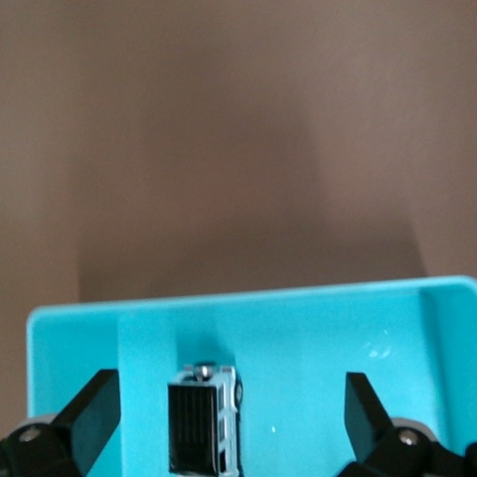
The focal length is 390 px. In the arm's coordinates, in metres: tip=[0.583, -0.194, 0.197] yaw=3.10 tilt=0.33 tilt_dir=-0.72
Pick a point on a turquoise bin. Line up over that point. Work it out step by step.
Turquoise bin: at (420, 335)
Spot straight below the gripper: (294, 329)
Gap right in the picture ~ 0.096 m
Gap up in the picture ~ -0.002 m
Picture right, in the arm's axes = (cos(yaw), sin(yaw)) = (cos(3.10), sin(3.10)) = (-0.999, 0.042)
Picture up, in the arm's axes = (-sin(yaw), cos(yaw)) = (-0.042, -0.999)
Move = gap right * picture right + gap up * picture up = 0.096 * (-0.999, 0.042) + (-0.002) * (-0.042, -0.999) = (-0.096, 0.006) m
Target = tip + move = (0.583, -0.194) + (-0.096, 0.006) = (0.487, -0.188) m
Length of the move = sqrt((-0.096)**2 + 0.006**2) = 0.096 m
Lined up before the move (within 0.02 m)? 0.096 >= 0.02, so no
